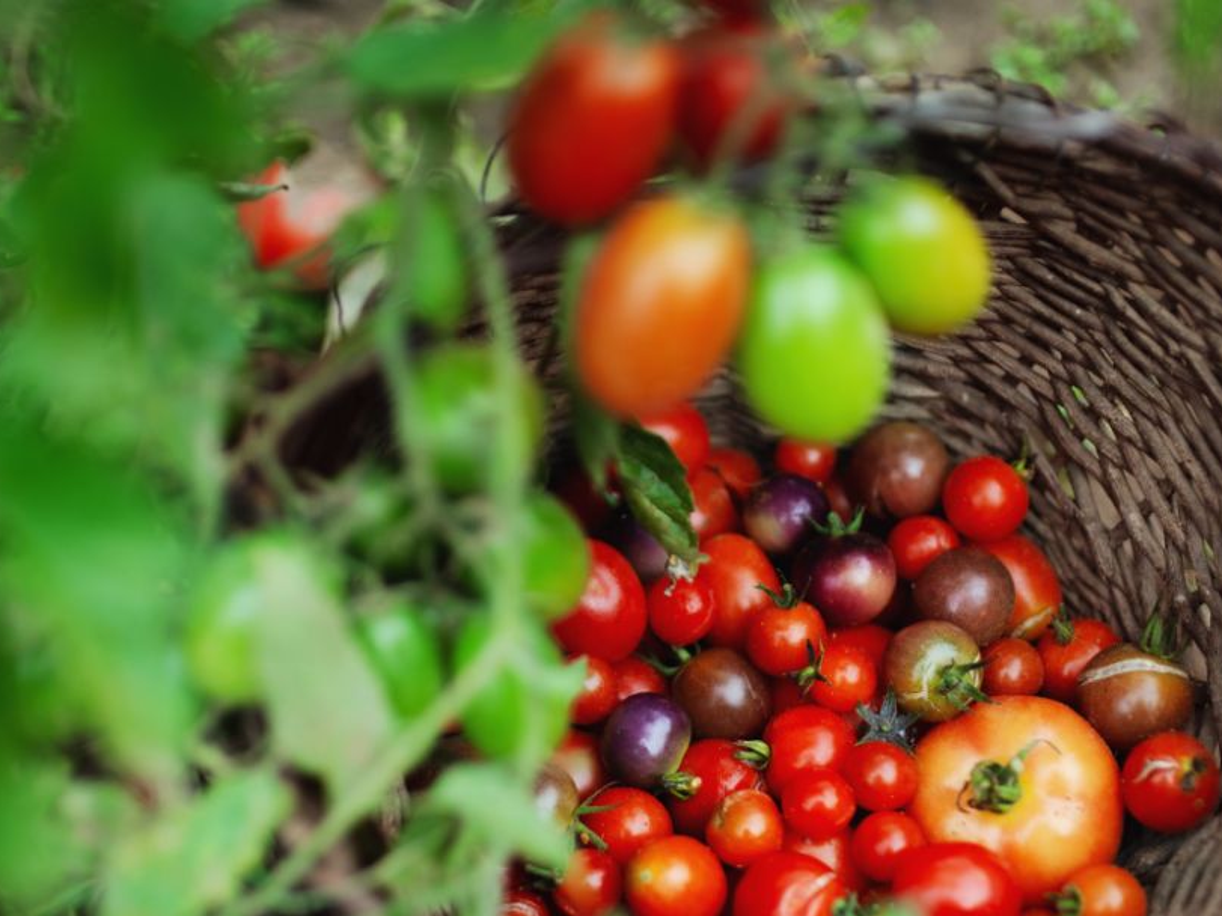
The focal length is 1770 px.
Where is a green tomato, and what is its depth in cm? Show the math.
Location: (814, 345)
Edge pixels: (802, 244), (824, 442)
Apparent size = sqrt((824 - 802)^2 + (442 - 244)^2) = 199 px
Actual size: about 5.2 cm
Distance = focal length * actual size / apparent size = 1770 * 5.2 / 199 = 46.3 cm
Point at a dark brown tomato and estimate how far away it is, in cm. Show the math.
Location: (1135, 695)
Edge pixels: (1076, 693), (1192, 696)
Apparent size = sqrt((1192 - 1076)^2 + (696 - 693)^2) = 116 px
Actual size: about 4.2 cm
Distance = focal length * actual size / apparent size = 1770 * 4.2 / 116 = 64.1 cm
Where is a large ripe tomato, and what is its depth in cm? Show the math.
Location: (660, 305)
Edge pixels: (614, 413), (705, 202)
Apparent size = sqrt((705 - 614)^2 + (413 - 202)^2) = 230 px
Actual size: about 5.7 cm
Distance = focal length * actual size / apparent size = 1770 * 5.7 / 230 = 43.9 cm
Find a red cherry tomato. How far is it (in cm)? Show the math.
Location: (592, 121)
Edge pixels: (549, 219), (632, 38)
Apparent size = sqrt((632 - 549)^2 + (219 - 38)^2) = 199 px
Actual size: about 5.0 cm
Distance = focal length * actual size / apparent size = 1770 * 5.0 / 199 = 44.5 cm
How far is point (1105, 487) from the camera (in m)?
0.663
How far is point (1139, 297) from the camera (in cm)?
60.8
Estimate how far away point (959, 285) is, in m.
0.474
